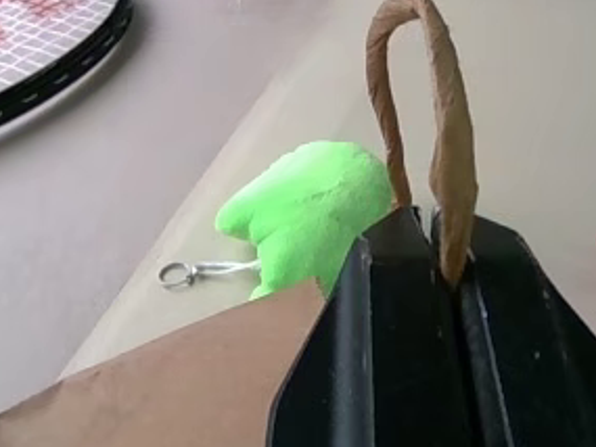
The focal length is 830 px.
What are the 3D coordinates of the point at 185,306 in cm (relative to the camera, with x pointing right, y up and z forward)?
(-5.2, -3.8, 38.3)

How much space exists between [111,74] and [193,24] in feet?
0.258

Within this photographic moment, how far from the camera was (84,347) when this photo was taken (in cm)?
36.6

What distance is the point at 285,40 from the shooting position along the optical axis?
0.558 m

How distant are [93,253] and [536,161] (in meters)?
0.239

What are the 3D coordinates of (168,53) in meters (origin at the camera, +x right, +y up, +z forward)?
(-0.086, 0.114, 0.550)

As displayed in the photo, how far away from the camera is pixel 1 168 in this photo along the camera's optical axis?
461mm

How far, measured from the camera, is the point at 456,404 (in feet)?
0.212

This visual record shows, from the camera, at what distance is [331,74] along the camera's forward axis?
0.524 meters

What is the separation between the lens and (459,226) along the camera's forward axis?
0.254ft

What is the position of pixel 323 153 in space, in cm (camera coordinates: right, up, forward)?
(1.2, 3.2, 38.1)

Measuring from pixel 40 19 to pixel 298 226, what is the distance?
1.002 feet

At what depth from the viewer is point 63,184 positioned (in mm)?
450

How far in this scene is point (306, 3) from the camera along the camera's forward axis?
60.0cm

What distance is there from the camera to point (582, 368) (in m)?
0.067

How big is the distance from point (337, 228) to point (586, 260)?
0.128 meters
